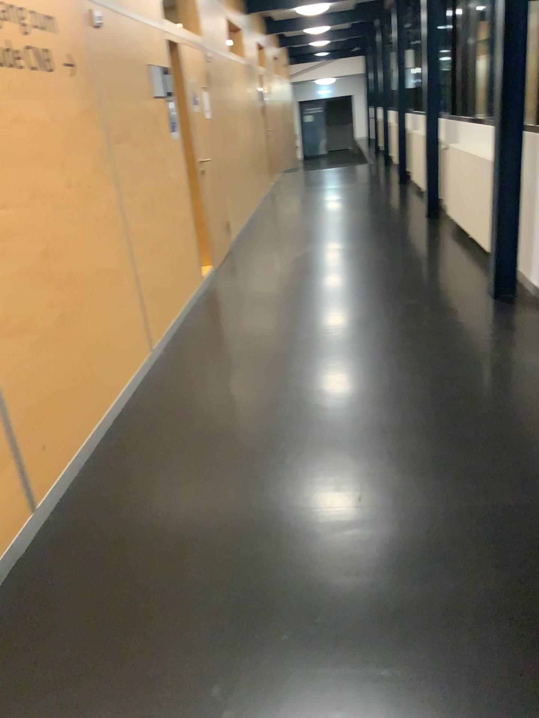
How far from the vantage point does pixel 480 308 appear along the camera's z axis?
158 inches

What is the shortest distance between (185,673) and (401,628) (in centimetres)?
62

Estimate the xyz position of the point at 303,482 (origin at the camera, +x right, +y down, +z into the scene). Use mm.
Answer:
(142, 533, 2414)

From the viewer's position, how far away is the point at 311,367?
3.44m

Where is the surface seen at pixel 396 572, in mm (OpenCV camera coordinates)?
(407, 706, 1900)

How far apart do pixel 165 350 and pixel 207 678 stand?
260cm

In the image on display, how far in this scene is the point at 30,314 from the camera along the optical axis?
2.38 m

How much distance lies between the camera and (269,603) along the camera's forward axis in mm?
1838

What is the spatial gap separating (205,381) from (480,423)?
60.5 inches

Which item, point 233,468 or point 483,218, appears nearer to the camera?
point 233,468

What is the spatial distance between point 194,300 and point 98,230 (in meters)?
1.89

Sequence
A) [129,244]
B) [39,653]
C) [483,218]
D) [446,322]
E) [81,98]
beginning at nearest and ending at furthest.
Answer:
[39,653] → [81,98] → [129,244] → [446,322] → [483,218]

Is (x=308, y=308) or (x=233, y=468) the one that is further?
(x=308, y=308)

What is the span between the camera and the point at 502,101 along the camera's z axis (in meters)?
3.77

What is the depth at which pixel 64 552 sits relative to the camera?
217 centimetres

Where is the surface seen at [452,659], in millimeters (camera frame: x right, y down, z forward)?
(490, 822, 1587)

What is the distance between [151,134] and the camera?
4.14 metres

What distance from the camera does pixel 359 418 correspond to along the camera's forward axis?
2.85 meters

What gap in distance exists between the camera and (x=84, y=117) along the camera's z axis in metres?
3.00

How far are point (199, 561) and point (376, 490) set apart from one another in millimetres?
729

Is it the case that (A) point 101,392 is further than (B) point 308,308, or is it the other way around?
(B) point 308,308

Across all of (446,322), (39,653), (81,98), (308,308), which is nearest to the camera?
(39,653)

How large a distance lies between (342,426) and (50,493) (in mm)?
1312
